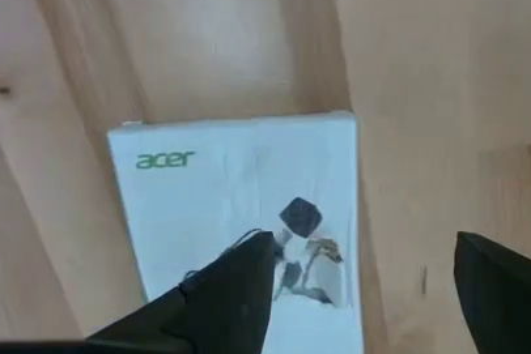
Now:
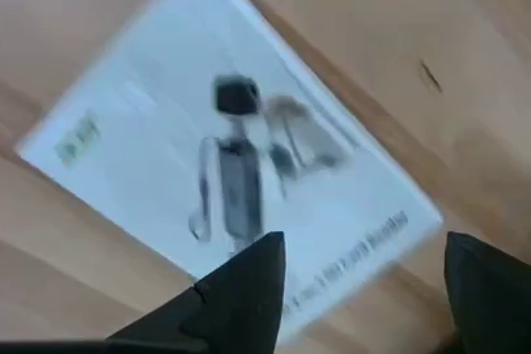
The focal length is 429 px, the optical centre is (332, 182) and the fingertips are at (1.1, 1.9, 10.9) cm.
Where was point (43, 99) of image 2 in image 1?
[158, 108]
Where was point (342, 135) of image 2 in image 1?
[346, 288]
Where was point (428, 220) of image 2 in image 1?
out of view
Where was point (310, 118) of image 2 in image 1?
[338, 265]
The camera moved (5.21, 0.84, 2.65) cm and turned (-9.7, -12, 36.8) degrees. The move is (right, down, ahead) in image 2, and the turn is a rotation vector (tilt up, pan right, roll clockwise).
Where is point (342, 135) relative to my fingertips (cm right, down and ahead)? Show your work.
Match in image 1: (346, 288)
Lens distortion: small
With the camera's turn undone = (346, 288) rotated by (9.7, 12, -36.8) degrees = (471, 163)
Disparity in x = 471 - 342 = 129 px
Pixels from centre = 471 - 332 = 139 px
Depth = (focal length * move right - pixels from centre * move ahead) / disparity = (429 * 5.21 - 139 * 2.65) / 129 = (2235.09 - 368.35) / 129 = 1866.74 / 129 = 14.5 cm
Right of the camera = (x - centre x) * depth / focal length = (342 - 332) * 14.5 / 429 = 0.3 cm
Down from the camera = (y - centre y) * depth / focal length = (135 - 182) * 14.5 / 429 = -1.6 cm
Offset = (right, down, depth) - fingertips = (0.3, -1.6, 14.5) - (1.1, 1.9, 10.9) = (-0.8, -3.5, 3.6) cm
Between the fingers? no
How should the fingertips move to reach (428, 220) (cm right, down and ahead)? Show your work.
Match in image 1: out of view, so can't triangulate
Depth by eye ≈ 16.4 cm
Right of the camera = (x - centre x) * depth / focal length = (428 - 332) * 16.4 / 429 = 3.7 cm
Down from the camera = (y - centre y) * depth / focal length = (220 - 182) * 16.4 / 429 = 1.5 cm
Offset = (right, down, depth) - fingertips = (3.7, 1.5, 16.4) - (1.1, 1.9, 10.9) = (2.6, -0.4, 5.5) cm
Between the fingers? no
